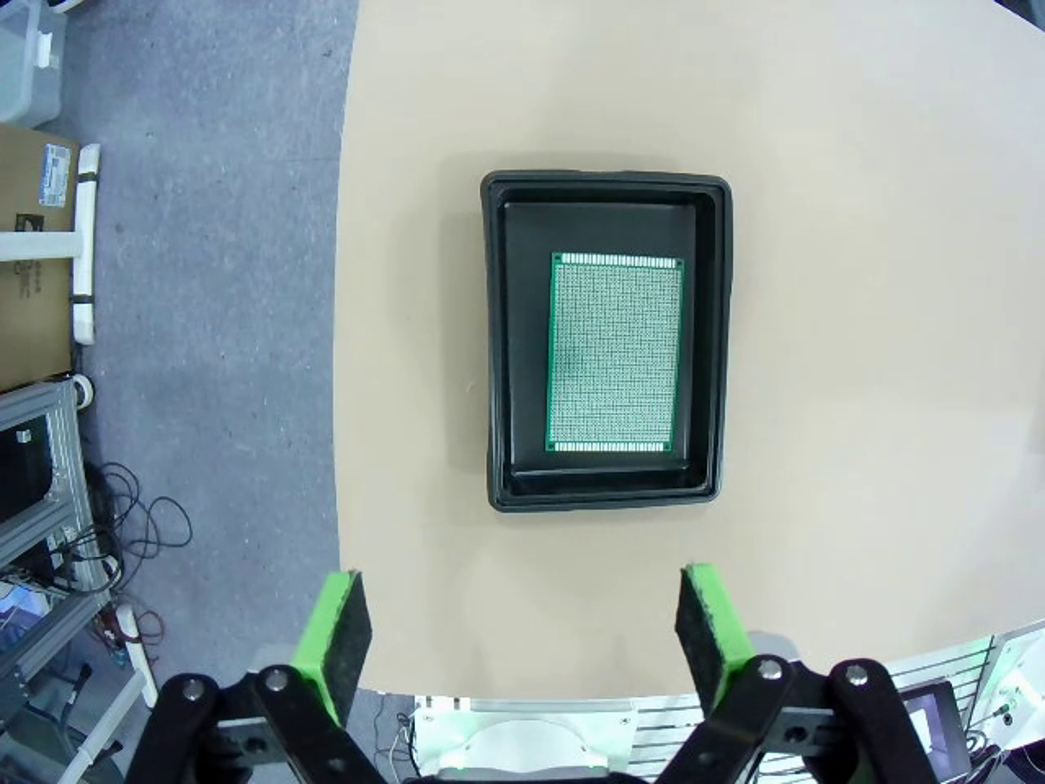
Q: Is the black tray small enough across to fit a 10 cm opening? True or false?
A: False.
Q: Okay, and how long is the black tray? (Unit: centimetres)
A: About 18.9 cm.
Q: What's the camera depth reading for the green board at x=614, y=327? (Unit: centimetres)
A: About 34.5 cm.
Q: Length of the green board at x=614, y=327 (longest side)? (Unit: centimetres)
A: About 11.9 cm.
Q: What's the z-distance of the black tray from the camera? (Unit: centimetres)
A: About 32.7 cm.
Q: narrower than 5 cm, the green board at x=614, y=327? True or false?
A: False.
